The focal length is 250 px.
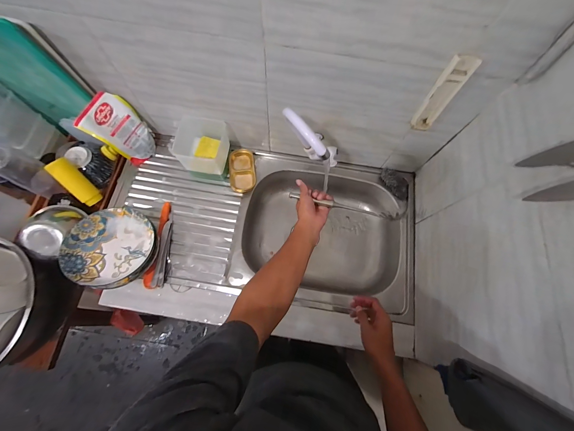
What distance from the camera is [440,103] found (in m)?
0.574

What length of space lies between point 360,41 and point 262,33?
0.193 metres

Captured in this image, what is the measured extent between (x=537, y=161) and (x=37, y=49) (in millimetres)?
1064

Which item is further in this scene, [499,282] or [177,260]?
[177,260]

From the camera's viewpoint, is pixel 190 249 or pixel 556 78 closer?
pixel 556 78

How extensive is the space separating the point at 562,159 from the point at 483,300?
279 mm

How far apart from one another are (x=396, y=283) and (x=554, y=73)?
22.61 inches

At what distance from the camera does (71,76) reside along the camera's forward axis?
68.1 cm

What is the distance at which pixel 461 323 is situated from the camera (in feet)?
1.758

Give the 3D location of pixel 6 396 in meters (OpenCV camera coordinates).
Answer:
(-1.256, 0.808, 1.110)

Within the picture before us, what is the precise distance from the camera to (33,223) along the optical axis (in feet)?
2.239

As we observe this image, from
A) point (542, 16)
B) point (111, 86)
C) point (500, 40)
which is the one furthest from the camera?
point (111, 86)

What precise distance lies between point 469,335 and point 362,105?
1.848ft

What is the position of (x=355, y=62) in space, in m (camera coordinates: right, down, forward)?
(0.145, -0.324, 0.524)

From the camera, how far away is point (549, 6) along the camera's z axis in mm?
382

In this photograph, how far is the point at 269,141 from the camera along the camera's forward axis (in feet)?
2.776

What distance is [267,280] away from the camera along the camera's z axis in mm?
474

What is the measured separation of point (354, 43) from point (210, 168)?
495mm

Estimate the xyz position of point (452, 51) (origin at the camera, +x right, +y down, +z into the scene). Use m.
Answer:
(0.312, -0.307, 0.467)

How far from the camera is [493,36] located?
43.1 centimetres

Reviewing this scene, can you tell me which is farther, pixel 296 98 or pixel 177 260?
pixel 177 260

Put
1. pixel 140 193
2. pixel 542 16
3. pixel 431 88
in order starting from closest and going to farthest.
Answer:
pixel 542 16 → pixel 431 88 → pixel 140 193

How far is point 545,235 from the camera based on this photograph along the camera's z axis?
1.299ft
